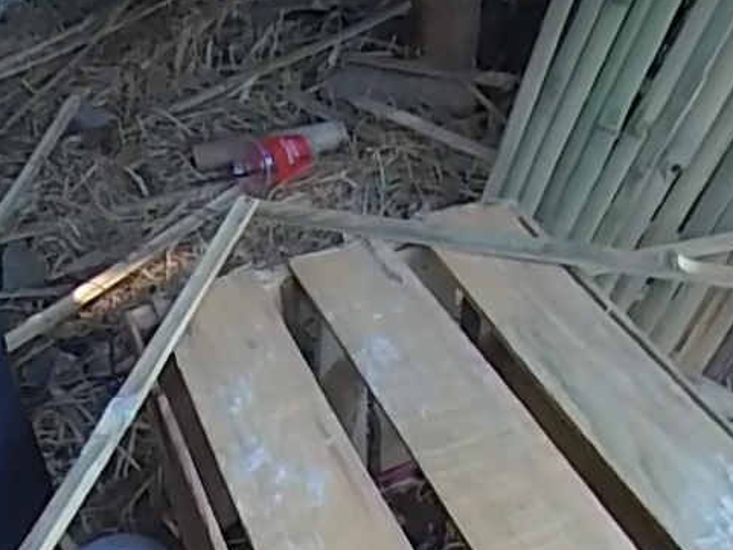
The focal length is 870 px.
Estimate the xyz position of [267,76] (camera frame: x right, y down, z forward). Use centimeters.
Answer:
(-16.6, -32.4, 142.2)

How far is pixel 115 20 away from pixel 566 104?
882 millimetres

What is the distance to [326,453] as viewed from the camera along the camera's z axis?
1.942ft

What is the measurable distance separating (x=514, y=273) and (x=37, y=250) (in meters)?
0.76

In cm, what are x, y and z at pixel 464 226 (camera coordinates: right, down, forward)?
(8.7, -4.4, 79.3)

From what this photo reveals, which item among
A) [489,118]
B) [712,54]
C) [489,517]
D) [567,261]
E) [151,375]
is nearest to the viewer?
[489,517]

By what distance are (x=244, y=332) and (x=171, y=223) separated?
586 millimetres

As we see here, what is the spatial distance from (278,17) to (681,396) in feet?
3.41

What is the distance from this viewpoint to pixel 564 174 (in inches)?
43.51

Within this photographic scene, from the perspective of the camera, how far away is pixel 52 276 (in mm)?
1190

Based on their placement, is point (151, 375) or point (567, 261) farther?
point (567, 261)

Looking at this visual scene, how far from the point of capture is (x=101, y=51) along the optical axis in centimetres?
152.7

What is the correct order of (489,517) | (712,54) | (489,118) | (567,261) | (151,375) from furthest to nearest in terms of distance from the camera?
(489,118)
(712,54)
(567,261)
(151,375)
(489,517)

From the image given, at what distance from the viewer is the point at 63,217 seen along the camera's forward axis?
123.0 centimetres

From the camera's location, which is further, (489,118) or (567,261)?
(489,118)

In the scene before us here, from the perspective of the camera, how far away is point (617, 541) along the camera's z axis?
541 mm

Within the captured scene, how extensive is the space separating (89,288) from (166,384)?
1.698ft

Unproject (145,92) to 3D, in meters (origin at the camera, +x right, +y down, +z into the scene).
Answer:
(-0.382, -0.313, 1.472)

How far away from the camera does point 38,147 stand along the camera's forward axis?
133.1 centimetres

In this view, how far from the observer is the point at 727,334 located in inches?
38.83

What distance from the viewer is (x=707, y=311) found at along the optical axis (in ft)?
3.25

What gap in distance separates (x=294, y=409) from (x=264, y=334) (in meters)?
0.08
